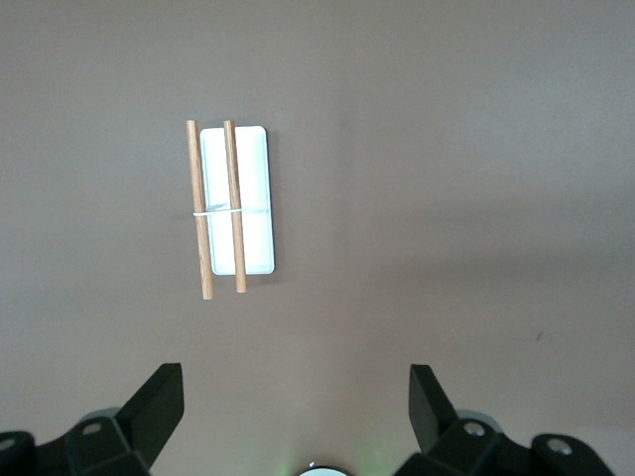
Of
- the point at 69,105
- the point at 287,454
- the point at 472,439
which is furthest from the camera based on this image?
the point at 287,454

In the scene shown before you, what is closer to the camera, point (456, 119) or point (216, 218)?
point (456, 119)

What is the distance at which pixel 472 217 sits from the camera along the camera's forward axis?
62.0cm

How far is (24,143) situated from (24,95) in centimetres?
7.7

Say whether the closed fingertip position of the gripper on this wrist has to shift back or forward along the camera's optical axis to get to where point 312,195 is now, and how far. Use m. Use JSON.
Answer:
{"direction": "forward", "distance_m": 0.465}

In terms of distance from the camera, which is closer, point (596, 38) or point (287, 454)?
point (596, 38)

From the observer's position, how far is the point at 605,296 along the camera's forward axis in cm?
63.0

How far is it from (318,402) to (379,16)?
2.127 feet

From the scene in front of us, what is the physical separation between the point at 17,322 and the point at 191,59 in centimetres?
57.2

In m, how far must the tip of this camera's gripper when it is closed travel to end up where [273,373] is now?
0.558

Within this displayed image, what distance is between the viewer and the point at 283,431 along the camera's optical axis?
70.9 centimetres

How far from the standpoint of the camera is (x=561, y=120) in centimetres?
58.7

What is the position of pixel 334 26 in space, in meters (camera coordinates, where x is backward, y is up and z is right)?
(-0.582, 0.329, 0.022)

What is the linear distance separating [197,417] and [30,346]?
0.338 meters

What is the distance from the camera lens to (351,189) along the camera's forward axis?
2.048 ft

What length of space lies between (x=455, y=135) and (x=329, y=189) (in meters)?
0.215

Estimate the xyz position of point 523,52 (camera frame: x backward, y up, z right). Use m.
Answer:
(-0.573, 0.286, 0.305)

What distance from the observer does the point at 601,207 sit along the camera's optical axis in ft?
1.987

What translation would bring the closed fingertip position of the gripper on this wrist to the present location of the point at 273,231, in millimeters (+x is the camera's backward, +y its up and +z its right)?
(-479, 80, -68)

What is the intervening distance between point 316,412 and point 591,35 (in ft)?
2.463

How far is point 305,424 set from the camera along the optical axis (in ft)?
2.309

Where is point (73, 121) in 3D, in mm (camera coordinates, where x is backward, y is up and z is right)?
(-631, 200, -409)

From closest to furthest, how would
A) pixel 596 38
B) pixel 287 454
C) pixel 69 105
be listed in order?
pixel 596 38
pixel 69 105
pixel 287 454

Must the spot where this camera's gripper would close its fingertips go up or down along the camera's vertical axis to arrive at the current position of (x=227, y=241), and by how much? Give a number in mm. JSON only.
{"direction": "up", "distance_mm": 64}

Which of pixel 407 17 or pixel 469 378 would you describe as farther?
pixel 469 378

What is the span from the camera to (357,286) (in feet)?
2.138

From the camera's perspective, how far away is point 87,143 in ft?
2.087
